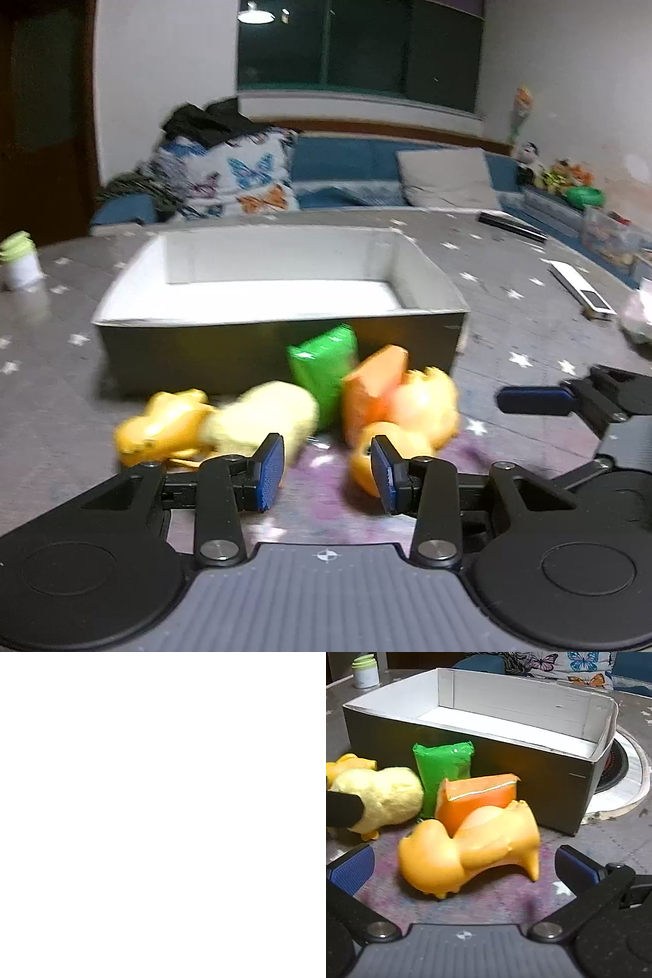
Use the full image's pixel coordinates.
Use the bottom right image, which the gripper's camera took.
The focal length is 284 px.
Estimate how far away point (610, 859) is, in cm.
19.7
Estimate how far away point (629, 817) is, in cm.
23.4
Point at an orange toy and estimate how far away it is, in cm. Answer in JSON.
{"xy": [472, 846], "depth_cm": 16.8}
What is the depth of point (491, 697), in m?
0.406
